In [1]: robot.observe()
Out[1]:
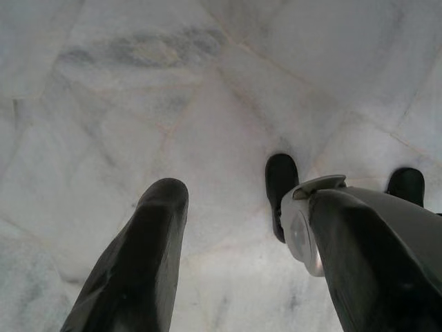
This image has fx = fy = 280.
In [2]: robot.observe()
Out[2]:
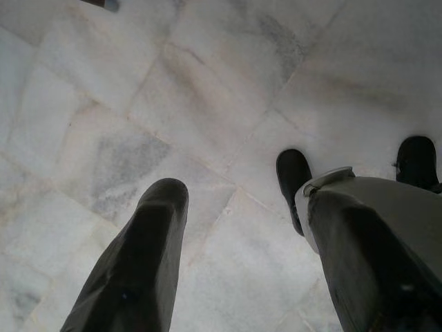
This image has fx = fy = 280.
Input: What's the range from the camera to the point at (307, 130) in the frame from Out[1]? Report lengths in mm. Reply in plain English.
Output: Estimated at 616 mm.
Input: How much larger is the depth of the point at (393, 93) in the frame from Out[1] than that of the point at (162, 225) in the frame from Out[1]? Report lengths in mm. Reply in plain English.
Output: Around 530 mm deeper.
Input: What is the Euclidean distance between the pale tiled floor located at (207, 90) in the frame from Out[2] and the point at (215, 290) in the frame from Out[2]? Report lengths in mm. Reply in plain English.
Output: Roughly 478 mm.
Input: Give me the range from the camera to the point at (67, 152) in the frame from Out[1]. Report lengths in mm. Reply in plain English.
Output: 669 mm from the camera.
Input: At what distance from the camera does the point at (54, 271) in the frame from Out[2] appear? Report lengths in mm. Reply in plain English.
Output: 750 mm.
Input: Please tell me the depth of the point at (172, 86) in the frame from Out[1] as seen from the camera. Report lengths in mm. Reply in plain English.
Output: 632 mm.
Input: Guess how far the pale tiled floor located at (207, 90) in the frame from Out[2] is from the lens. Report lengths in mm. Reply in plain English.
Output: It's roughly 634 mm from the lens.
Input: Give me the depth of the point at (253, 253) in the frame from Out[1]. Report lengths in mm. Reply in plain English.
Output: 647 mm from the camera.
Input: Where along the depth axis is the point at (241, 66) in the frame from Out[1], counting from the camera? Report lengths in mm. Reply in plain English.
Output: Maybe 615 mm.
